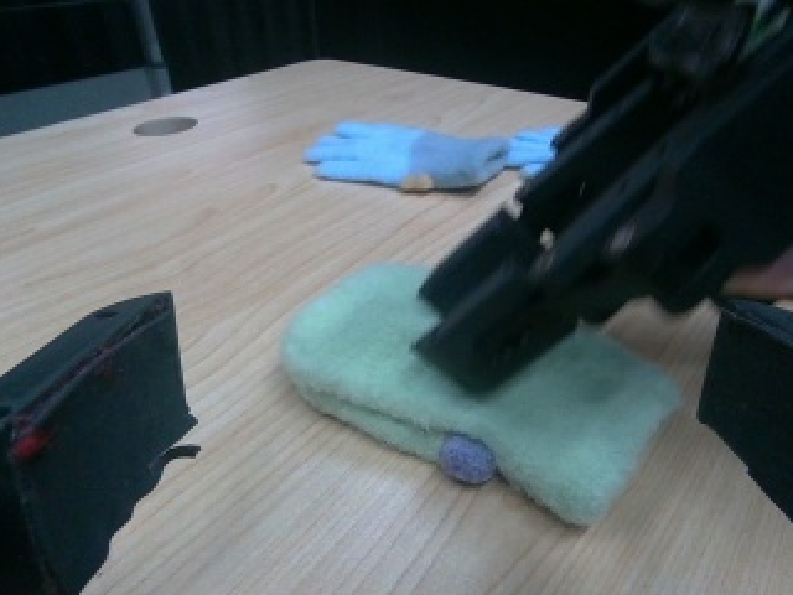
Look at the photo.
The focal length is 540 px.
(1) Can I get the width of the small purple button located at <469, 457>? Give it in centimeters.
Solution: I'd say 1.1 centimeters.
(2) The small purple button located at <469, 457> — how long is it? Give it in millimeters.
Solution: Roughly 16 millimeters at its longest.
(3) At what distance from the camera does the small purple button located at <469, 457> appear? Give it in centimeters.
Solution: Close to 14.5 centimeters.
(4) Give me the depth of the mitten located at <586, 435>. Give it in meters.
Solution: Estimated at 0.142 meters.
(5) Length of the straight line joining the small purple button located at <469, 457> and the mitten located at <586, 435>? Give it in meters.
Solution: Estimated: 0.031 meters.
